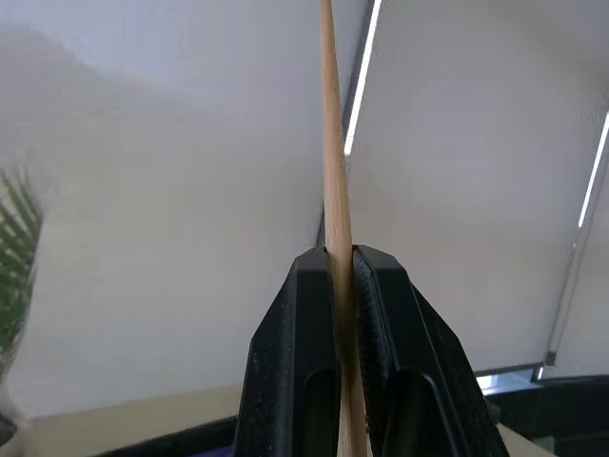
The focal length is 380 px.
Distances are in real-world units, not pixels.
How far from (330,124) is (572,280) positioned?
1.501 m

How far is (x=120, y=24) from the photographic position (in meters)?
0.469

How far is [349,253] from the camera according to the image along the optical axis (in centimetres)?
9.4

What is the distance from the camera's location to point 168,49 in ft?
1.668

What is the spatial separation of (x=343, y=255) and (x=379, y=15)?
74.9 cm

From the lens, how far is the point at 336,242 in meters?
0.095

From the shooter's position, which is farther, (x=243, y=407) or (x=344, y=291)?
(x=344, y=291)

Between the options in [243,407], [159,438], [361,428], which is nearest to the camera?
[243,407]

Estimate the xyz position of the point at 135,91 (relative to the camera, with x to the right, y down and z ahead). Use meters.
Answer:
(-0.222, -0.182, 0.495)

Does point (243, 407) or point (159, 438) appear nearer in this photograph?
point (243, 407)

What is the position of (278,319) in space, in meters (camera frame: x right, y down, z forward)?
(-0.005, 0.016, 0.068)

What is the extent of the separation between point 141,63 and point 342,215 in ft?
1.642

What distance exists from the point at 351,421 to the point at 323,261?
36 millimetres

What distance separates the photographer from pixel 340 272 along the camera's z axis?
91 millimetres

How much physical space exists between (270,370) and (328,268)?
0.082 feet

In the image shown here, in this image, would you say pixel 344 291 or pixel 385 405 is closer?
pixel 385 405

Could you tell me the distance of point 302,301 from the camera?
6.9cm

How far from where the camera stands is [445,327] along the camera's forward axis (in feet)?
0.222

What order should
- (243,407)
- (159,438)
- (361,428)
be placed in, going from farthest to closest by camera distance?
(159,438) > (361,428) > (243,407)

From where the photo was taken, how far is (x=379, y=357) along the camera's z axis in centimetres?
6.5

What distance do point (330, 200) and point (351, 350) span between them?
39 millimetres

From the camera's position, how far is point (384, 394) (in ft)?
0.204

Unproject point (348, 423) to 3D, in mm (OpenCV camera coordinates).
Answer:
(10, 42, 82)
